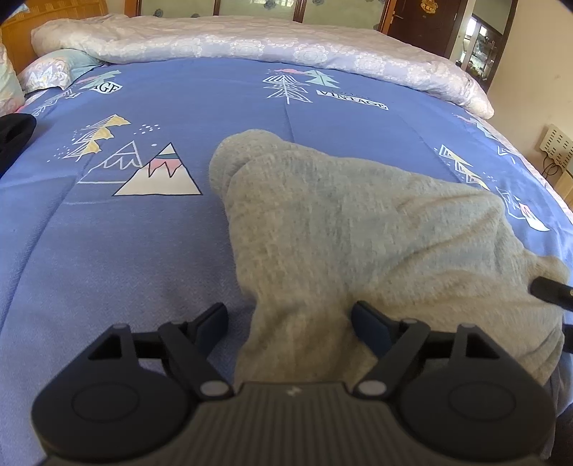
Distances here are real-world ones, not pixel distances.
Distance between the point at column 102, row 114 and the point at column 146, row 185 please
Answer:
approx. 0.254m
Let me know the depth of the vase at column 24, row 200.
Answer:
No vase in view, so I can't say.
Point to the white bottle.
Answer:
No white bottle in view, so I can't say.
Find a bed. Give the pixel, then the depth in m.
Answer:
column 125, row 251, 0.169m
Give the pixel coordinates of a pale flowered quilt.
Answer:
column 251, row 43
